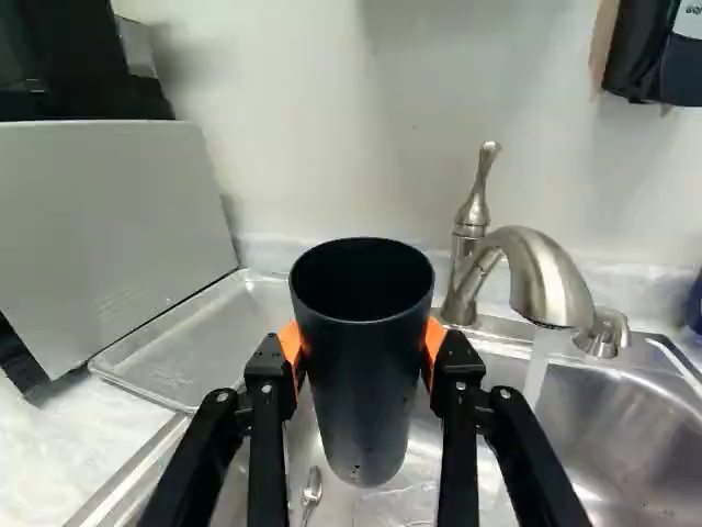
closer one (the sink seen at 625,439, the spot at 596,254) - The sink seen at 625,439.
farther from viewpoint the spot at 428,184 vs the spot at 465,444 - The spot at 428,184.
which farther the faucet handle seen at 476,198 vs the spoon seen at 310,486 - The spoon.
the spot at 187,415/the spot at 494,69 farther from lens - The spot at 494,69.
camera depth of the spot at 634,397 - 33.6 centimetres.
depth of the spot at 429,499 - 40.3 centimetres.
